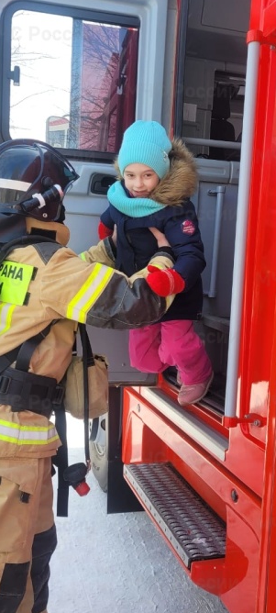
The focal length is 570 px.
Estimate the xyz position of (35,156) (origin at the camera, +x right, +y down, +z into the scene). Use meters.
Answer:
(-0.34, -0.50, 1.89)

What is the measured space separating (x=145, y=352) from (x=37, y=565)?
1005mm

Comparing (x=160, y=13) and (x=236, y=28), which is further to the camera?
(x=236, y=28)

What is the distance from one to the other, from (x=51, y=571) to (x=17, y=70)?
2.34 meters

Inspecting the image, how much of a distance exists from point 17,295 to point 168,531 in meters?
1.12

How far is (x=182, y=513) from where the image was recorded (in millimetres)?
2326

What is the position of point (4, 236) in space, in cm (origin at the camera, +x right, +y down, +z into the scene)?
(-43, -23, 182)

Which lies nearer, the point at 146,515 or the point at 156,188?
the point at 156,188

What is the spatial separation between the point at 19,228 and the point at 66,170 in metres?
0.30

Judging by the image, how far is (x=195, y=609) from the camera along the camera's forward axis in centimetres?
249

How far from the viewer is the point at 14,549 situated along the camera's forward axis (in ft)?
5.59

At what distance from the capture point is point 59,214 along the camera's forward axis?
197cm

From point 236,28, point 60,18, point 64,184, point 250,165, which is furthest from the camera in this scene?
point 236,28

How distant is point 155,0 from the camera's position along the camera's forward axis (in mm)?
2554

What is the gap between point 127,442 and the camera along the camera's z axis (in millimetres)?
3168

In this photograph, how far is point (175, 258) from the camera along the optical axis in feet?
7.38

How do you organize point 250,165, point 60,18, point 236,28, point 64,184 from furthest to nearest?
point 236,28
point 60,18
point 64,184
point 250,165

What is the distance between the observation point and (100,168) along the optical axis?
258cm

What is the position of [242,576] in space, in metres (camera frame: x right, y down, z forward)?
(0.32, 0.82, 1.72)

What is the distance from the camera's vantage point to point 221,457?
190 centimetres

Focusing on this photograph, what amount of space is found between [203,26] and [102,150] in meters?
1.21

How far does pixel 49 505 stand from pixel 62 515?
0.28 ft

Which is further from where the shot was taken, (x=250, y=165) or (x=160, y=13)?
(x=160, y=13)
